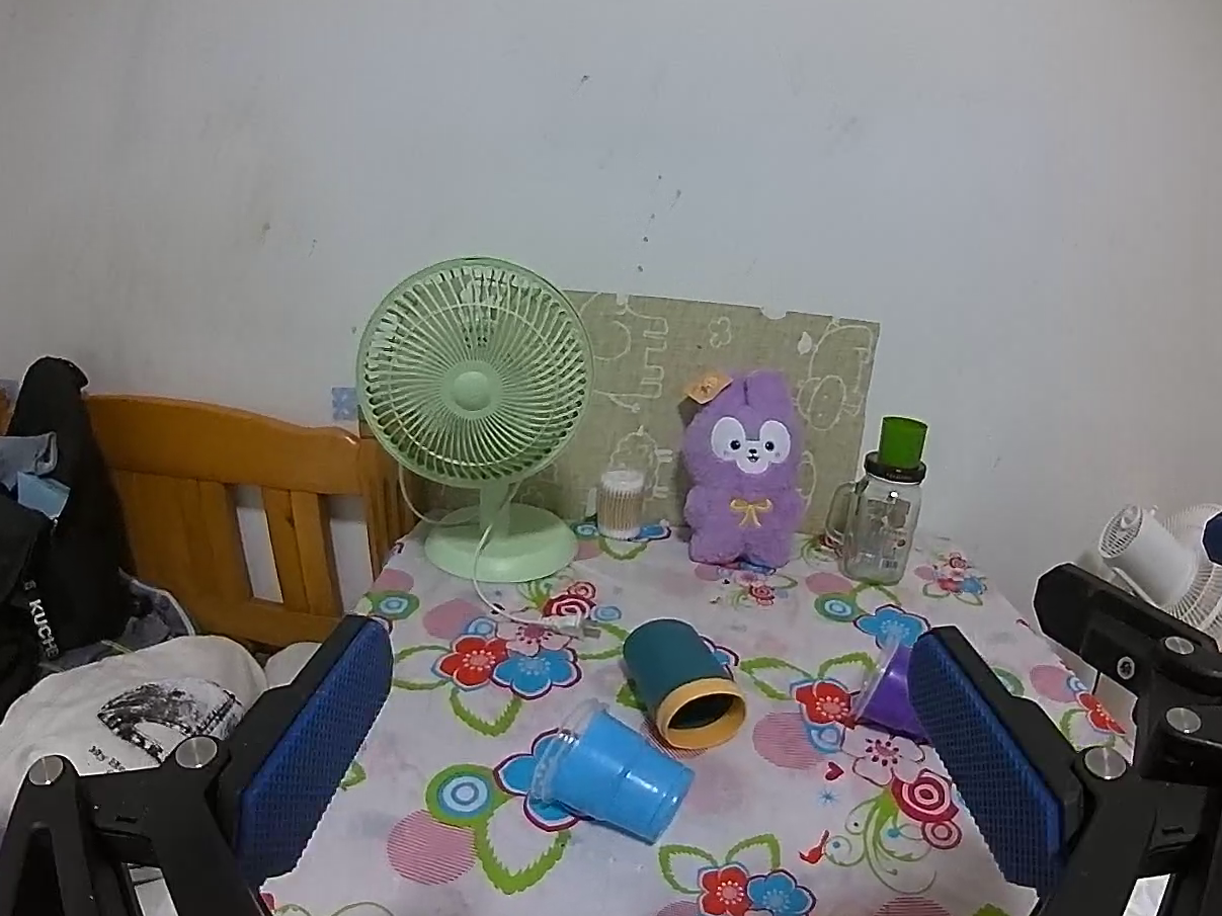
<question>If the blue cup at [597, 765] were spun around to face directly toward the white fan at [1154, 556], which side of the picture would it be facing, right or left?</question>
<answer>right</answer>
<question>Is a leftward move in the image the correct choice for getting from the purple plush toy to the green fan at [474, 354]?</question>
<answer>yes</answer>
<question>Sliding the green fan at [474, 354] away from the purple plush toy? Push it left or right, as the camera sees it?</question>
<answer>left</answer>
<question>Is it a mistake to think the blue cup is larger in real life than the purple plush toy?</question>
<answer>yes</answer>
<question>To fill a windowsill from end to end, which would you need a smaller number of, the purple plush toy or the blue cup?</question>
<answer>the purple plush toy</answer>
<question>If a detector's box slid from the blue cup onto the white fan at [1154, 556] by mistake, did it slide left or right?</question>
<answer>right</answer>
